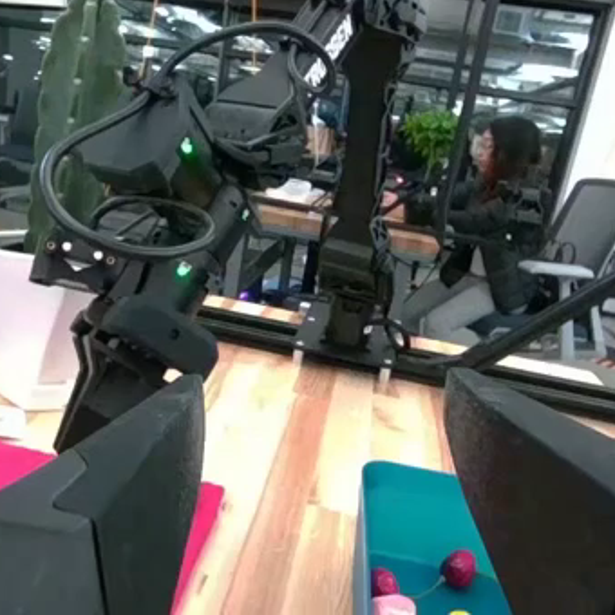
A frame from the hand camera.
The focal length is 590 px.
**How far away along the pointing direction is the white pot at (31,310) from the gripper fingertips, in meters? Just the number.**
0.364

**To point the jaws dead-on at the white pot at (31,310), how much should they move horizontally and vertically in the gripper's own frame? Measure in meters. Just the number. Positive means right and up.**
-0.212, -0.126

